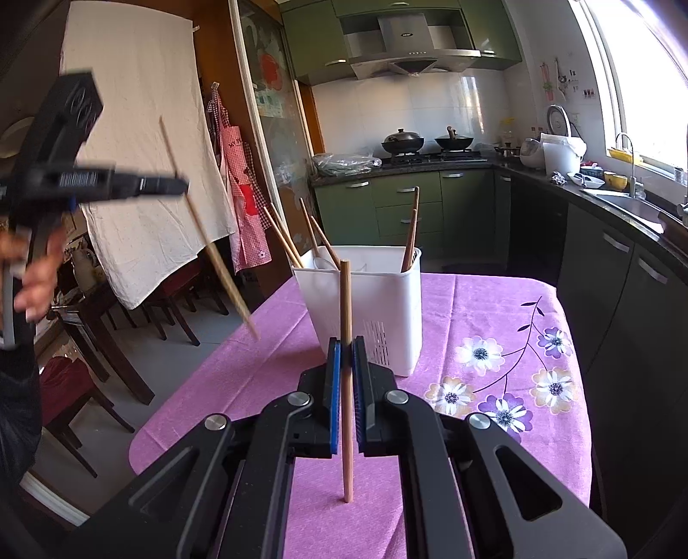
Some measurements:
From the viewpoint of this photo, the spot at x=403, y=231 is 1830 millimetres away.
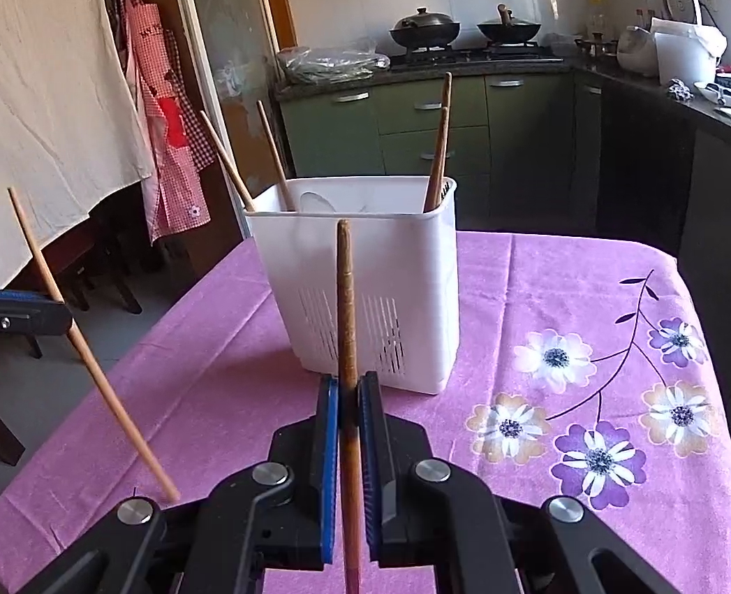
From the viewpoint of this photo, the spot at x=130, y=287 is 2116 millimetres away.
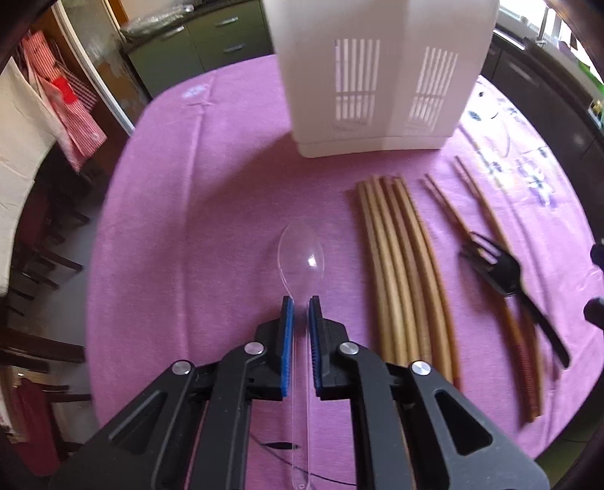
From the viewpoint of this photo, the spot at x=248, y=223 is 168 millimetres away.
